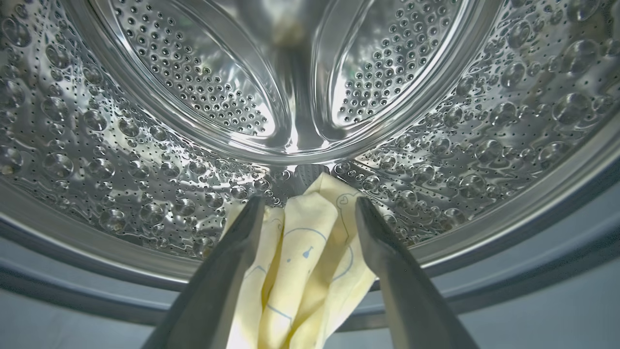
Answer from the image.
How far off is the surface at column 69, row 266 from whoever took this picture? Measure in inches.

About 5.7 in.

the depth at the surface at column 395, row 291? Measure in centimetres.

About 6.8 cm.

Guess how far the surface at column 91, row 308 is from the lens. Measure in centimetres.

About 14.2 cm.

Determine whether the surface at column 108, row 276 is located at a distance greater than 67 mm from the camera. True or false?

True.

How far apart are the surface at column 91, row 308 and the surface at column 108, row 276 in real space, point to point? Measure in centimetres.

About 2.1 cm.

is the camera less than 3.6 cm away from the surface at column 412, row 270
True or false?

False.

